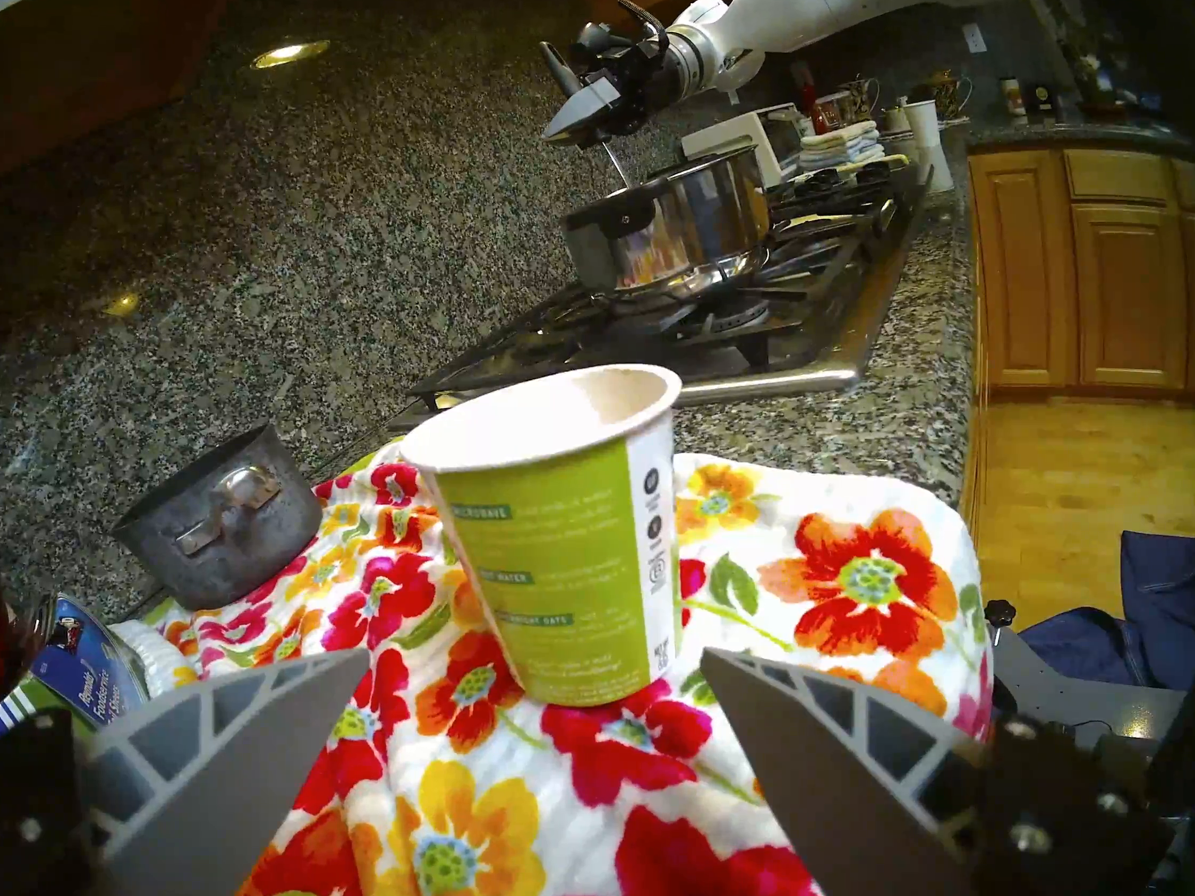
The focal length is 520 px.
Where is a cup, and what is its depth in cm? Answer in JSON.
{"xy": [559, 545], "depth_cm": 13.7}
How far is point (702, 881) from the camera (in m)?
0.116
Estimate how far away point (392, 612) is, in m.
0.279
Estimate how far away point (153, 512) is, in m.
0.351
